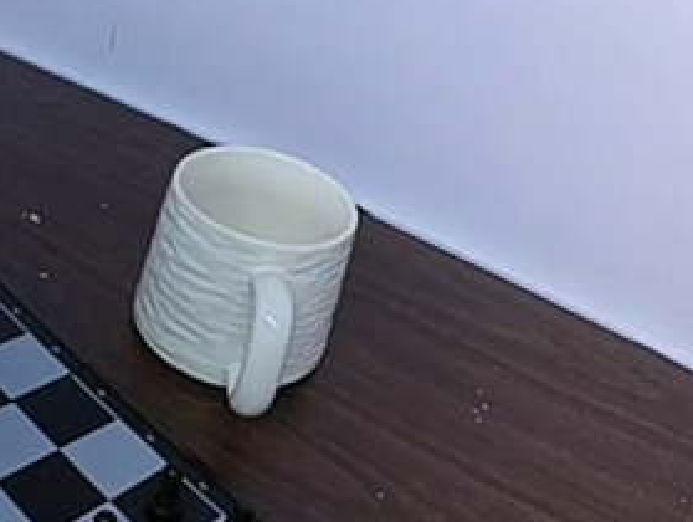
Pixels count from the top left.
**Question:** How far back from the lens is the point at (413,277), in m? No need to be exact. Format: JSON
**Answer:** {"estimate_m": 0.54}

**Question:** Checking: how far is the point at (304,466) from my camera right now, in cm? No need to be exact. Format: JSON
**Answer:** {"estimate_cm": 38}

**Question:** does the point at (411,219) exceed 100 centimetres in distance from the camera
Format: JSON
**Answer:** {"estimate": false}

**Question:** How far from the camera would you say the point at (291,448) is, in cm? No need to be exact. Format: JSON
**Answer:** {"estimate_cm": 38}

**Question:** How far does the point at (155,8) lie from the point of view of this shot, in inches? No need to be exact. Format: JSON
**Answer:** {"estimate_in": 24}

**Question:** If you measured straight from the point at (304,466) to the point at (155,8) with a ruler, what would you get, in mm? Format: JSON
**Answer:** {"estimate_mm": 399}

